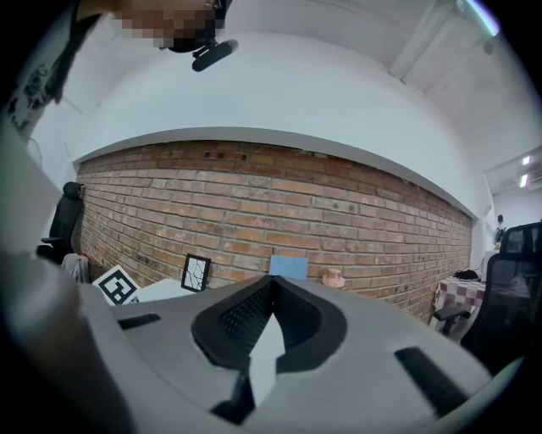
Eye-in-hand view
Report the depth value at the rough brick wall located at (279,211). Answer in cm. Round it. 53
In this picture, how far from the camera is the surface at (327,236) (cm)? Round it. 52
Could you check if the surface at (236,151) is closer to the camera than 35 cm? Write 1 for yes and 0 for no. 0
Tell me the distance between the rough brick wall located at (279,211) and the surface at (311,182). Answer in cm. Round it. 19
What's farther from the viewpoint: the surface at (227,289) or the surface at (313,233)? surface at (313,233)
